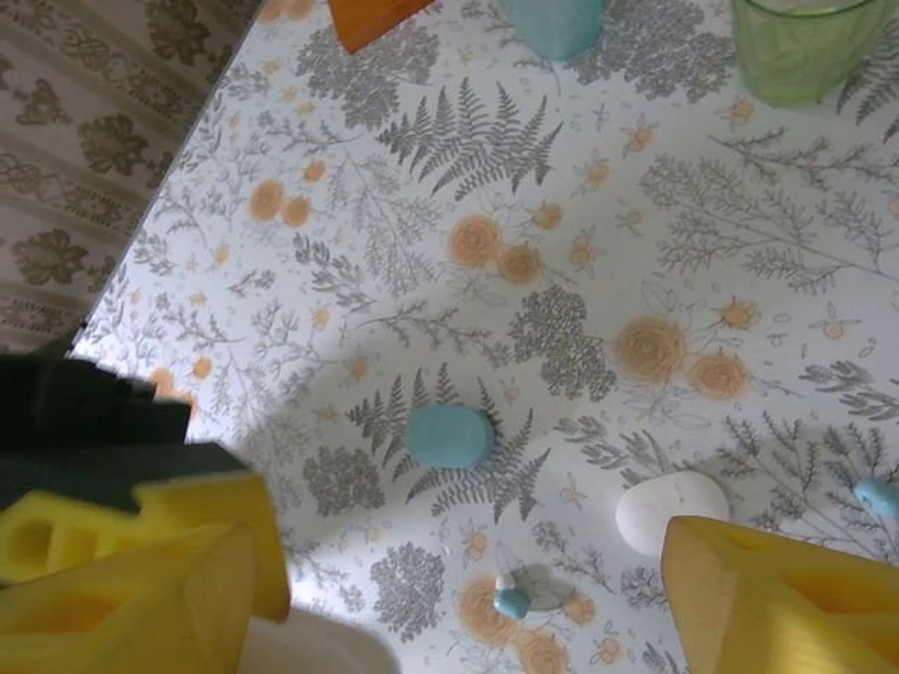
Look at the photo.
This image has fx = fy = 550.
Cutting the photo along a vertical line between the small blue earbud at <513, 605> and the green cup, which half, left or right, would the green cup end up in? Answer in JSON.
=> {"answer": "right"}
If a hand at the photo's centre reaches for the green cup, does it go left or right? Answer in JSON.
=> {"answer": "right"}
